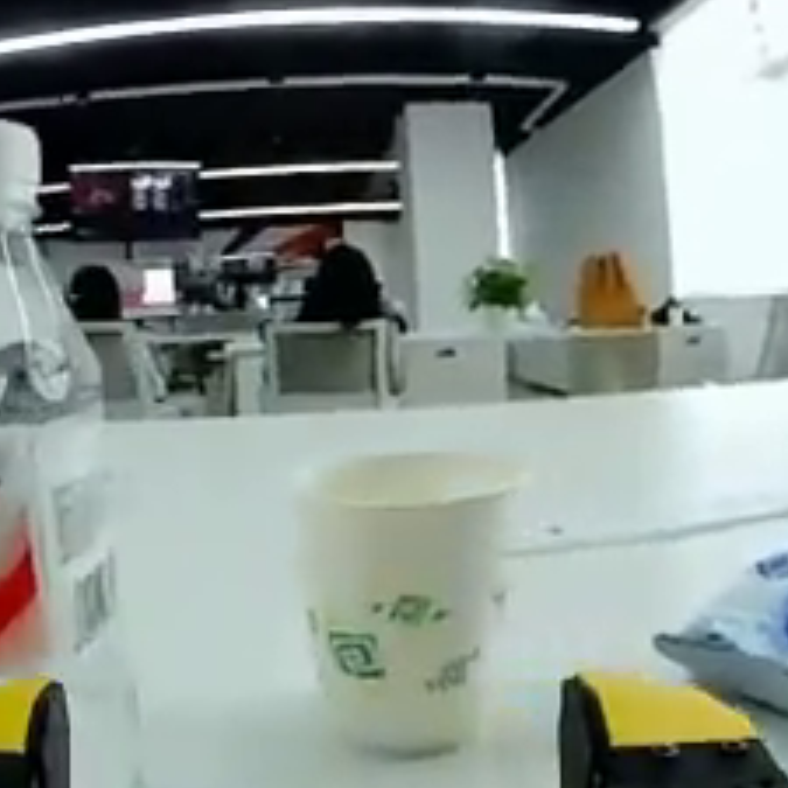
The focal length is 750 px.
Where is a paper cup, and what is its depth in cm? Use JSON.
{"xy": [401, 537], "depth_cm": 19.2}
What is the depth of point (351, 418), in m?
0.93
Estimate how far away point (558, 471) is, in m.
0.58
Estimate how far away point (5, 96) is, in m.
4.90
